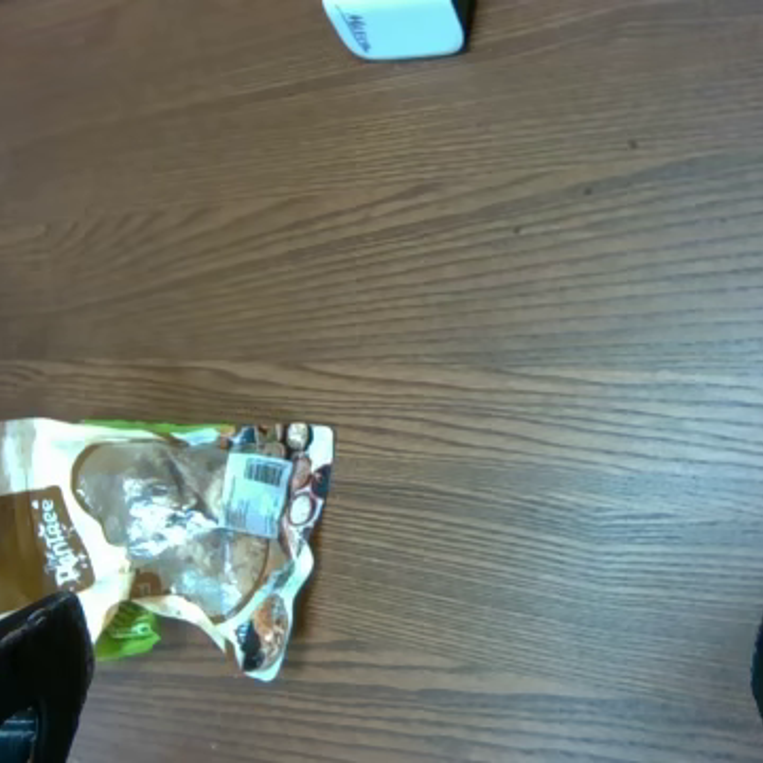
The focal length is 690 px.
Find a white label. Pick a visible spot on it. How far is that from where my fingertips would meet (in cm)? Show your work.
Where the fingertips would meet: at (415, 630), depth ~ 9.5 cm
White label: at (257, 473), depth ~ 44.3 cm
Ahead = object depth - fingertip depth = 44.3 - 9.5 = 34.8 cm
Right of the fingertips ~ -10.3 cm
Down from the fingertips ~ 2.7 cm
Distance = sqrt(ahead**2 + right**2 + down**2) = sqrt(34.8**2 + (-10.3)**2 + 2.7**2) = 36.4 cm
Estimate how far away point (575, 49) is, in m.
0.42
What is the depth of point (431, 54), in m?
0.45
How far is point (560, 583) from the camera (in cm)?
35.9
